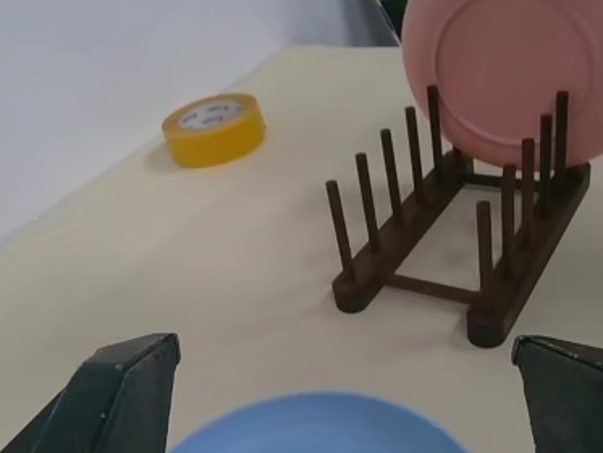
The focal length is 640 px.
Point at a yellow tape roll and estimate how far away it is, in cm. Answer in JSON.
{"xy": [212, 128], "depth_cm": 65.0}
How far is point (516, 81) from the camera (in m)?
0.43
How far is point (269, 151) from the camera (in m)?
0.66
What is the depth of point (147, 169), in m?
0.69
